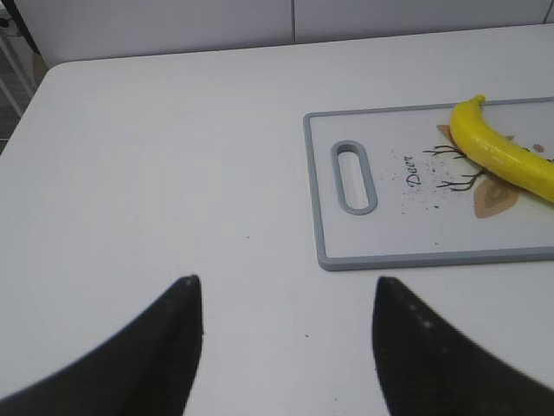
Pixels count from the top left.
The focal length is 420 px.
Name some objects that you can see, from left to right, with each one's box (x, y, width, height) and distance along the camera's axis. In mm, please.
white cutting board: [305, 98, 249, 172], 431 mm
yellow banana: [450, 95, 104, 108], 449 mm

